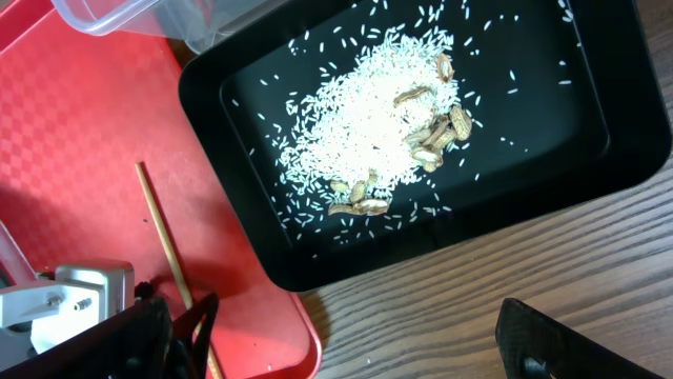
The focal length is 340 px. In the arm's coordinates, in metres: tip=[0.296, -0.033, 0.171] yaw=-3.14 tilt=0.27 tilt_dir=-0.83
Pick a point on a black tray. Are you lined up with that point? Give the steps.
Black tray: at (585, 127)
Going straight down, the gripper lands at: (376, 182)
Offset right in the picture ≈ 0.140 m
Offset up in the picture ≈ 0.045 m
Picture right, in the arm's axes = (cos(yaw), sin(yaw)) = (cos(-3.14), sin(-3.14)) = (-1.000, -0.002)
Picture up, in the arm's axes = (-sin(yaw), cos(yaw)) = (0.002, -1.000)
Move = offset right × picture right + offset up × picture up = 0.140 × (-1.000, -0.002) + 0.045 × (0.002, -1.000) = (-0.140, -0.045) m
New position = tip + move = (0.296, -0.033) + (-0.140, -0.045) = (0.156, -0.078) m
Distance to move = √((-0.140)² + (-0.045)²) = 0.147 m
Lined up (within 0.02 m)? 0.147 ≥ 0.02, so no
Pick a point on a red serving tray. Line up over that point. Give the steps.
Red serving tray: at (92, 117)
Going straight down, the gripper lands at: (376, 182)
Offset right in the picture ≈ -0.258 m
Offset up in the picture ≈ 0.046 m
Picture right, in the arm's axes = (cos(yaw), sin(yaw)) = (cos(-3.14), sin(-3.14)) = (-1.000, -0.002)
Picture up, in the arm's axes = (-sin(yaw), cos(yaw)) = (0.002, -1.000)
Move = offset right × picture right + offset up × picture up = -0.258 × (-1.000, -0.002) + 0.046 × (0.002, -1.000) = (0.258, -0.045) m
New position = tip + move = (0.296, -0.033) + (0.258, -0.045) = (0.554, -0.078) m
Distance to move = √(0.258² + (-0.045)²) = 0.262 m
Lined up before the move (within 0.02 m)? 0.262 ≥ 0.02, so no
